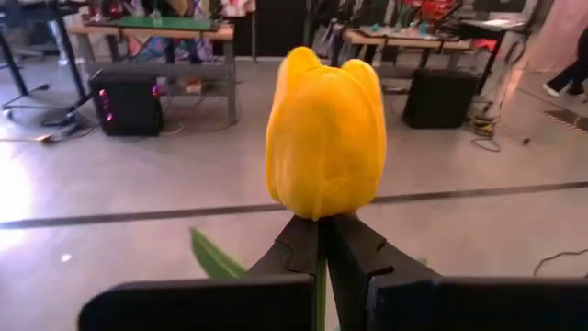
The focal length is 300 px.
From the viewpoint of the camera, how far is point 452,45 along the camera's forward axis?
306.0 cm

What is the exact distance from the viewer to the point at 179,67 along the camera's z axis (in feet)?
8.814

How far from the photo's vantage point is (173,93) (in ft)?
9.131

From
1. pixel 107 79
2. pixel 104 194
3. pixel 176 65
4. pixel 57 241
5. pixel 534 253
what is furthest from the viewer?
pixel 176 65

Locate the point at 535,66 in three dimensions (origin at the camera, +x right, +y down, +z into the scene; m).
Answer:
(3.880, -1.639, 4.879)

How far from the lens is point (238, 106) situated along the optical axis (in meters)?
3.404

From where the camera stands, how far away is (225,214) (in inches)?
75.04

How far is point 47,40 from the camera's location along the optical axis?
4.050 metres

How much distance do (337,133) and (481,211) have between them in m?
2.430

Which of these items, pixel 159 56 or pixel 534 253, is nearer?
pixel 534 253

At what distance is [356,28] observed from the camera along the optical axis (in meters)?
3.140

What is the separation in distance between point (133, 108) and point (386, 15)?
8.758 feet

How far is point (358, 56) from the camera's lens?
3.163 m

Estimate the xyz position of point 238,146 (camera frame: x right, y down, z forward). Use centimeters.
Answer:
(-54.7, -17.1, 264.8)

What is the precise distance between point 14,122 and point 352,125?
3727 millimetres

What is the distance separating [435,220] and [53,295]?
216.8 centimetres

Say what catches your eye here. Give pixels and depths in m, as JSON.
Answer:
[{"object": "yellow tulip", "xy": [323, 138], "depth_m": 0.082}]

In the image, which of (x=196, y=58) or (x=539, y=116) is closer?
(x=196, y=58)
